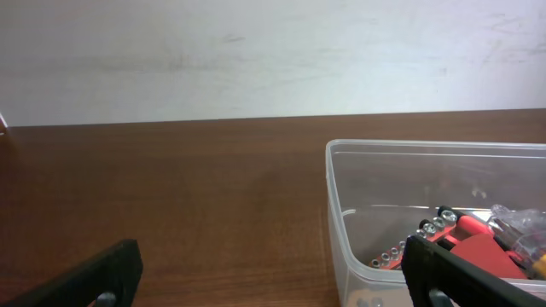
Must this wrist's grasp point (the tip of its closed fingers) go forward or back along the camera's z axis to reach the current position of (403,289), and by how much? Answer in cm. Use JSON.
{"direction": "forward", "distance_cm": 9.9}

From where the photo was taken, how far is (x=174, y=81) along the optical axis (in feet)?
1.902

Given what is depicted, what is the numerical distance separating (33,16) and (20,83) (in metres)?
0.147

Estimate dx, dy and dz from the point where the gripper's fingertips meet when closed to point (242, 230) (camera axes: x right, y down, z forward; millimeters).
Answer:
(-38, 63, 254)

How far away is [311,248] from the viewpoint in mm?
326

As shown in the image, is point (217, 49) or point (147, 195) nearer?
point (147, 195)

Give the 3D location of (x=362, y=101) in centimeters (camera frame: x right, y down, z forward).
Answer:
(20.2, -12.1, 63.0)

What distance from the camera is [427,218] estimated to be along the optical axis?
36.3 cm

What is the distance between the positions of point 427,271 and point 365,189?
0.301 m

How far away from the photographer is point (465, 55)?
589 millimetres

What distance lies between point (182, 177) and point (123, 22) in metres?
0.325

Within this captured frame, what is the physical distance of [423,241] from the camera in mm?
86

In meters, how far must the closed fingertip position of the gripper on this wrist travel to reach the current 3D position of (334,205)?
0.160

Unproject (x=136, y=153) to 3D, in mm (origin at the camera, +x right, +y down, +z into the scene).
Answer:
(-251, 0, 508)

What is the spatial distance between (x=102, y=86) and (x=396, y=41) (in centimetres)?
61.6

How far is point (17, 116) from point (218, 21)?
1.601 feet

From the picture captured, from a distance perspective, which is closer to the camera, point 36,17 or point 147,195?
point 147,195

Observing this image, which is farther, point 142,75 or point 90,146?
point 142,75

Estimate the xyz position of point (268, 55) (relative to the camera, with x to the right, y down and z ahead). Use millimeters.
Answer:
(-11, -202, 564)

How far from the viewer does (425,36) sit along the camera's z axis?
1.844ft

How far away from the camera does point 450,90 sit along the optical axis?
63.0 cm

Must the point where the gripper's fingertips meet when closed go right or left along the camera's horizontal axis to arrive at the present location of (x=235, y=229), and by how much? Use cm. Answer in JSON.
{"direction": "left", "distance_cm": 4.7}

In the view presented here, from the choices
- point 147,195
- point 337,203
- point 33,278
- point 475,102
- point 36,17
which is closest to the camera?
point 337,203

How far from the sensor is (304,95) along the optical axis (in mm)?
614

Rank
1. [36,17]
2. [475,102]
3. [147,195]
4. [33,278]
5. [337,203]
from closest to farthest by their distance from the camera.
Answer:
[337,203] → [33,278] → [147,195] → [36,17] → [475,102]

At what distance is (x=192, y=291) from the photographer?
28.0 centimetres

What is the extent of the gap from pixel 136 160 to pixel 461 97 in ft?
2.339
